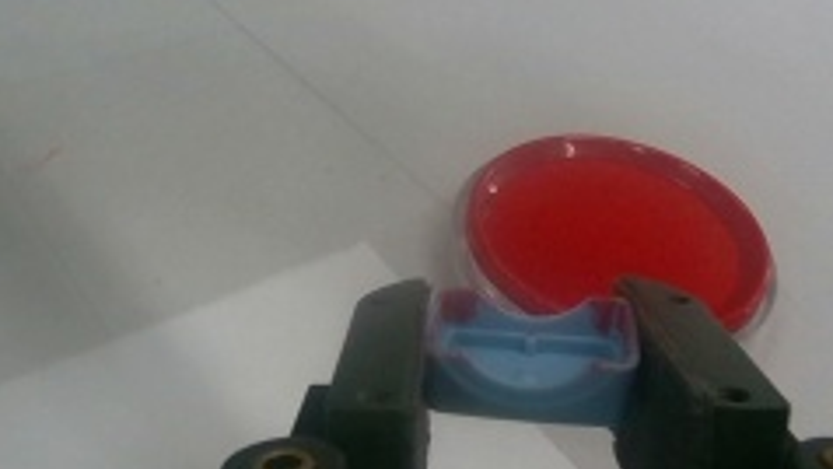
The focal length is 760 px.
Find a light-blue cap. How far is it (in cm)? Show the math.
Position in the image: (530, 351)
Endpoints: (428, 349), (634, 367)
Apparent size = sqrt((634 - 428)^2 + (367 - 349)^2) = 207 px
True size ≈ 2.2 cm
Distance = focal length * true size / apparent size = 760 * 2.2 / 207 = 8.1 cm
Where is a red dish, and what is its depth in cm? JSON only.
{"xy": [621, 225], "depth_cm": 19.1}
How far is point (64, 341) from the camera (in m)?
0.16
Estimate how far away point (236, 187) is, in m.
0.20
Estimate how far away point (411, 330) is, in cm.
7.9
